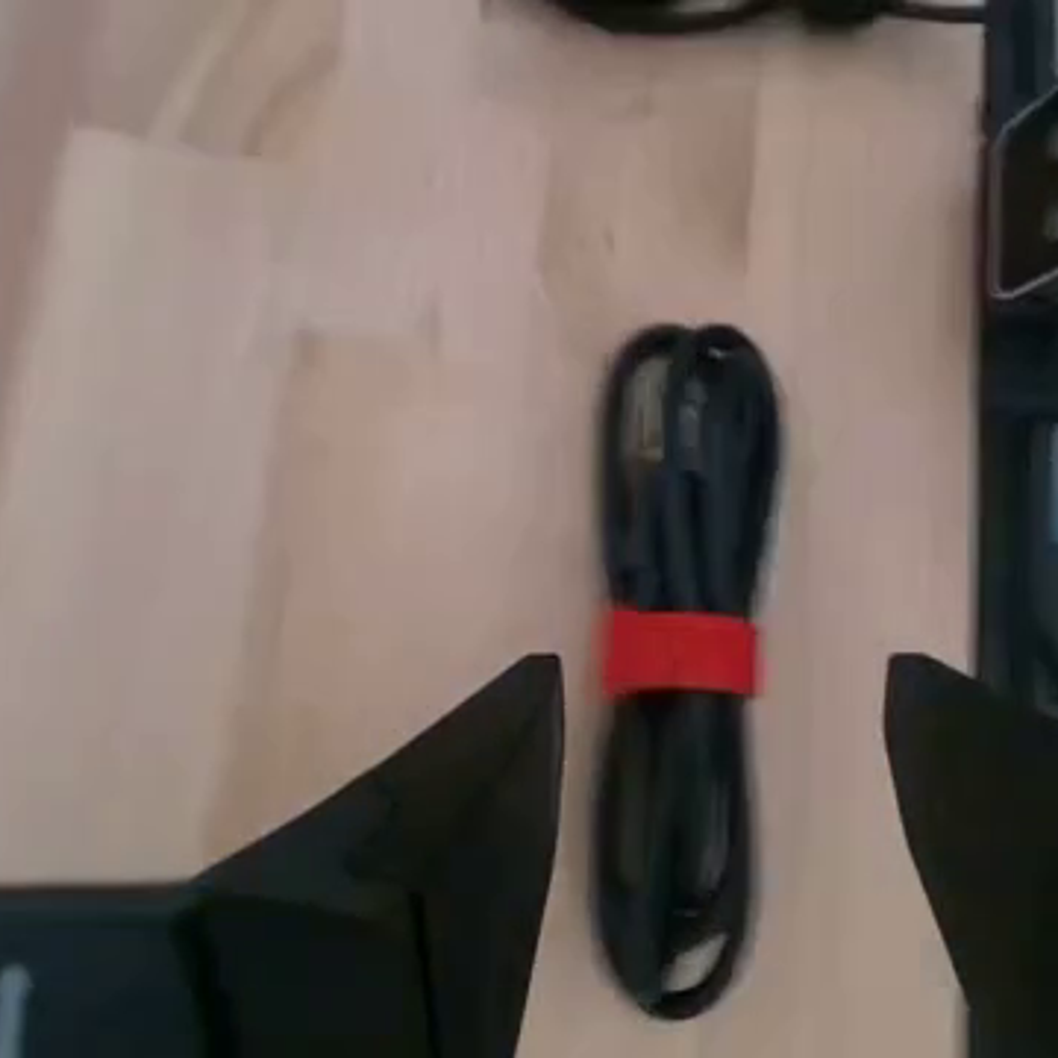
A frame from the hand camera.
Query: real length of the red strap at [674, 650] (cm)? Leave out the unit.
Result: 2.7
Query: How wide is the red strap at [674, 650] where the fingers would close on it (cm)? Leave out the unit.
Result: 1.3
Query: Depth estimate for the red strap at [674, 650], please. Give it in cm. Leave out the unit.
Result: 16.4
